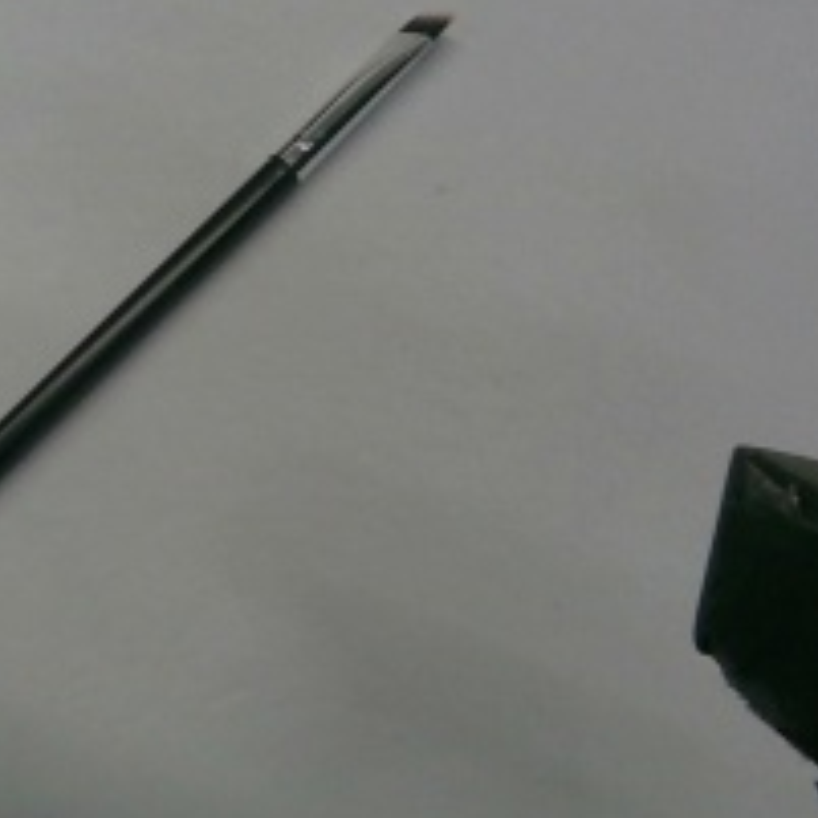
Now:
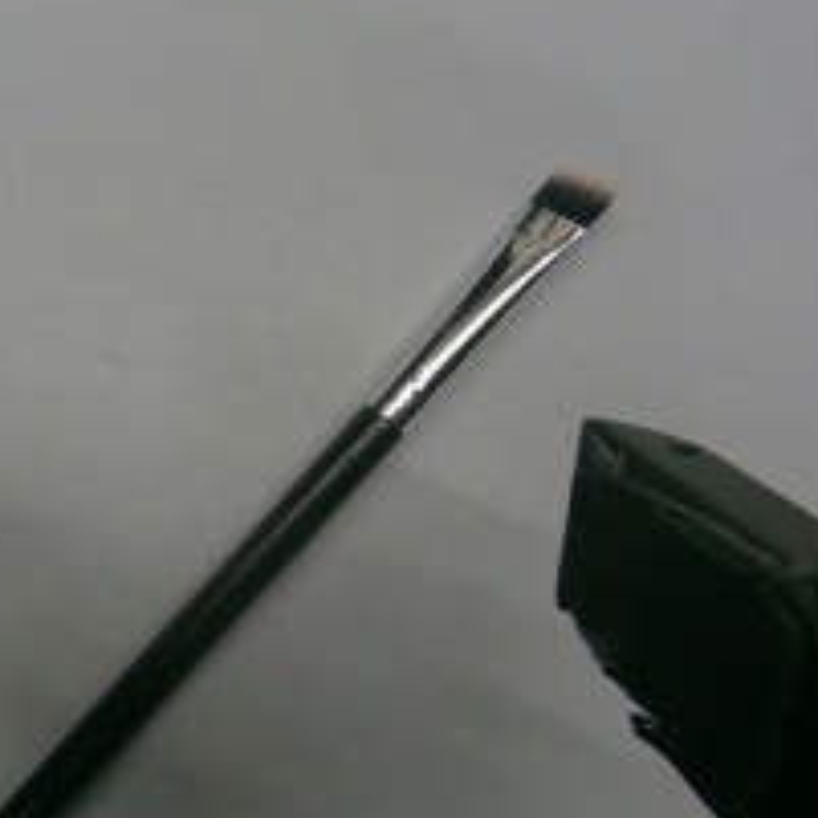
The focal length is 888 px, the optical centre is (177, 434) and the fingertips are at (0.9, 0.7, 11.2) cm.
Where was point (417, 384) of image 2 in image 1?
[313, 142]
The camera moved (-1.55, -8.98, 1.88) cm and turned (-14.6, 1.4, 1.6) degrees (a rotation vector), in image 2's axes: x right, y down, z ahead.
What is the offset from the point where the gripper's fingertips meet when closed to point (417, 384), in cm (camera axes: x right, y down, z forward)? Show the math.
In image 1: (313, 142)
Lens distortion: small
Corrected for the turn = (313, 142) rotated by (14.6, -1.4, -1.6) degrees = (294, -141)
Parallax in y = -141 - 384 = -525 px
Pixels from centre = -141 - 434 = -575 px
Depth = (focal length × move down - pixels from centre × move ahead) / parallax = (888 × (-8.98) - (-575) × 1.88) / (-525) = (-7974.24 - (-1081)) / (-525) = -6893.24 / (-525) = 13.1 cm
Right of the camera = (x - centre x) × depth / focal length = (417 - 177) × 13.1 / 888 = 3.5 cm
Down from the camera = (y - centre y) × depth / focal length = (384 - 434) × 13.1 / 888 = -0.7 cm
Offset = (right, down, depth) - fingertips = (3.5, -0.7, 13.1) - (0.9, 0.7, 11.2) = (2.6, -1.4, 1.9) cm
Between the fingers? no
